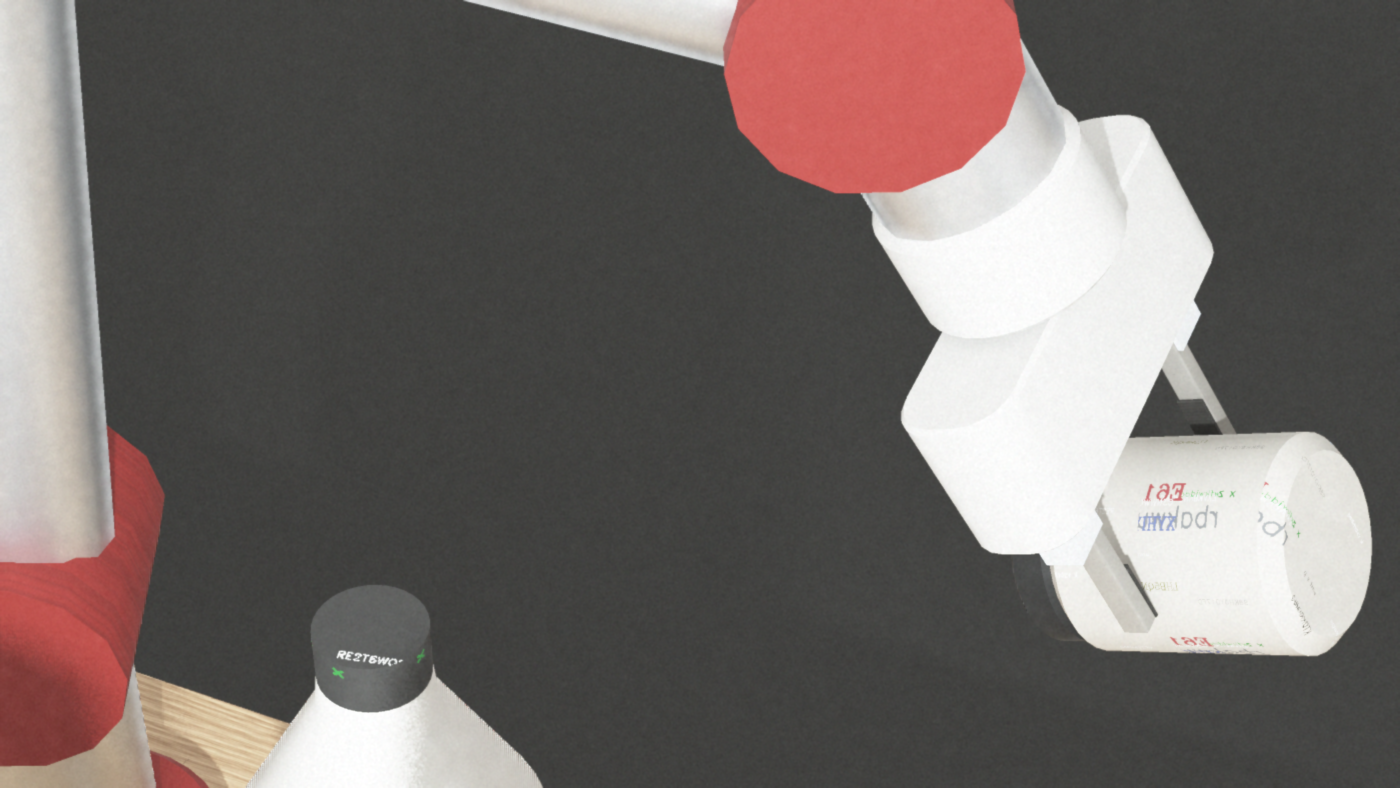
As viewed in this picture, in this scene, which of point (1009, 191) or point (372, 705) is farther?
point (1009, 191)

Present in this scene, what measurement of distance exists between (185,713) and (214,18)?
5.385ft

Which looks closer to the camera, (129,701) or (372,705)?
(372,705)

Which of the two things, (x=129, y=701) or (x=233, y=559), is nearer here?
(x=129, y=701)

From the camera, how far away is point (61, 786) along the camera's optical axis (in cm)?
89.3

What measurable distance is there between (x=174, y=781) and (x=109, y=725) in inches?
5.32

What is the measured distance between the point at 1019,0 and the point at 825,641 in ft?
3.075

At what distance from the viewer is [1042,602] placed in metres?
0.878

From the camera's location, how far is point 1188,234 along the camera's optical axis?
84.0 centimetres

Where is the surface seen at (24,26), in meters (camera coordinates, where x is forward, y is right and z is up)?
(0.709, -0.183, 0.100)

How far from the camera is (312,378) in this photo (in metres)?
2.171

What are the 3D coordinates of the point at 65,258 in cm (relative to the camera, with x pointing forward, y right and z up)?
(76.7, -18.6, 4.0)

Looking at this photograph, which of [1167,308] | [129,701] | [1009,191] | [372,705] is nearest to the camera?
[372,705]

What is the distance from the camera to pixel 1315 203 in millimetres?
2381

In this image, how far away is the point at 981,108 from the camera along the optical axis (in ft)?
2.367

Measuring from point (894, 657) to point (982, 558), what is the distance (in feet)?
0.427

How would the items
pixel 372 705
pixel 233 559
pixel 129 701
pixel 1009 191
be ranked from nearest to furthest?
pixel 372 705
pixel 1009 191
pixel 129 701
pixel 233 559

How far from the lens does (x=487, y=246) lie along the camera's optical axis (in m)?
2.314

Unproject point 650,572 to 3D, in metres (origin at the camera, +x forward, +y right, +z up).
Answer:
(1.999, -0.038, -0.136)

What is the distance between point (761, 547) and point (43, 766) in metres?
1.167

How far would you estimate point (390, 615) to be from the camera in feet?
2.177

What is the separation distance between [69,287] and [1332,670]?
4.420ft

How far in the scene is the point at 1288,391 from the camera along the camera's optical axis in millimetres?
2175
